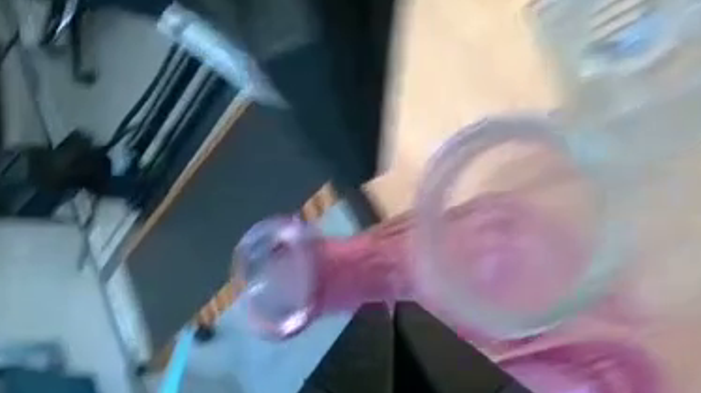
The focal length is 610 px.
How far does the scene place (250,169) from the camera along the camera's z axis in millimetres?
1875

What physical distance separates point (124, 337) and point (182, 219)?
1.927 ft

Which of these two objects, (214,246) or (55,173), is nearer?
(55,173)

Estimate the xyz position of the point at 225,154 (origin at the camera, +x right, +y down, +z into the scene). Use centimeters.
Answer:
(-39.8, -13.2, 196.0)

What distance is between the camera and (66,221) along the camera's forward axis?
8.829 feet

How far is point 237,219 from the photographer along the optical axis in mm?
1901

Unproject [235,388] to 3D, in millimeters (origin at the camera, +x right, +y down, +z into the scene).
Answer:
(-351, 583, 1826)

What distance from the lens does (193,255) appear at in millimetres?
2040

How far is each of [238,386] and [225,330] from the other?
0.581ft

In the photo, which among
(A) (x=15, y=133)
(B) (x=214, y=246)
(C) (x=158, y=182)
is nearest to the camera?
(C) (x=158, y=182)

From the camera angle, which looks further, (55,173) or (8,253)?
(8,253)

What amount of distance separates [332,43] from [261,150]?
68.19 inches

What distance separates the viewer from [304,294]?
6.39 inches

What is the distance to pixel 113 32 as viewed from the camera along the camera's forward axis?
7.831 feet

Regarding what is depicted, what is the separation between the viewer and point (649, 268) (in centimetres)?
24.2

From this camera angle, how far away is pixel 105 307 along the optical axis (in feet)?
7.895

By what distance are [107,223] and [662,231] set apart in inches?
97.23
